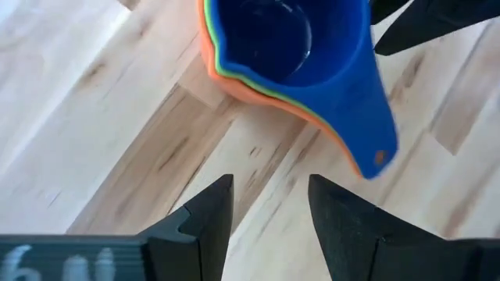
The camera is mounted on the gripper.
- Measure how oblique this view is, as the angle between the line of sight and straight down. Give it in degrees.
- Approximately 15 degrees.
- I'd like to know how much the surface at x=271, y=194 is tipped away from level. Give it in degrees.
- Approximately 0 degrees.
